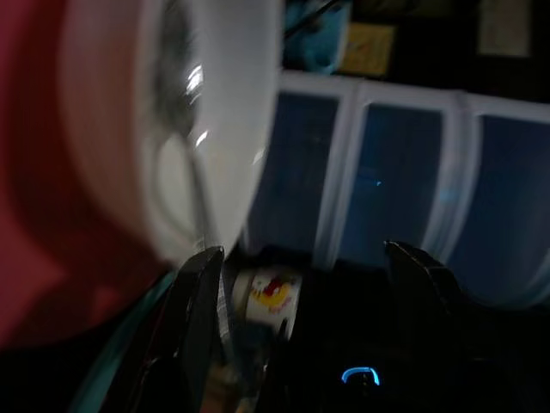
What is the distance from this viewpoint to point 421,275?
0.290ft

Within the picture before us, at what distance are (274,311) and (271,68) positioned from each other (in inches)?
11.42

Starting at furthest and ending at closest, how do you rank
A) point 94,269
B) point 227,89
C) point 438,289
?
point 227,89
point 94,269
point 438,289

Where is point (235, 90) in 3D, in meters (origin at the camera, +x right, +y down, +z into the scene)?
(-0.024, -0.066, 0.208)

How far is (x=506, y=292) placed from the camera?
0.353 m

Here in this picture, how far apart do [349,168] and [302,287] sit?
17.6 centimetres

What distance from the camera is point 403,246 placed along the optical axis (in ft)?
0.342

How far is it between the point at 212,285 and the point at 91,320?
0.260ft

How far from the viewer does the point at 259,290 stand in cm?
42.7

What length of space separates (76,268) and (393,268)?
0.390ft

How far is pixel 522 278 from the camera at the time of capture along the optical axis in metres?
0.340

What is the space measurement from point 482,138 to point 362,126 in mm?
106

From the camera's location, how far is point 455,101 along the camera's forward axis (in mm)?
309

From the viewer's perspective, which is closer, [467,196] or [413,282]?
[413,282]

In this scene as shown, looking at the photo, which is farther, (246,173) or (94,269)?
(246,173)

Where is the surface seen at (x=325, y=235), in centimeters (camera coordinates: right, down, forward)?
(4.8, 3.2, 33.9)

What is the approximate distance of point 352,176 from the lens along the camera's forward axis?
0.322 meters

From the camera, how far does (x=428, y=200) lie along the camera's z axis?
1.079 feet

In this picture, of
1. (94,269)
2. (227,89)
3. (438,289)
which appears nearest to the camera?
(438,289)

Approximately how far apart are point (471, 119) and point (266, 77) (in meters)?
0.198

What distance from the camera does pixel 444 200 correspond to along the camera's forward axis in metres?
0.321

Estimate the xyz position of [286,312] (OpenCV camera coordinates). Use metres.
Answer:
(0.013, 0.131, 0.412)

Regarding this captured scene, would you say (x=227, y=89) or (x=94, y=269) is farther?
(x=227, y=89)
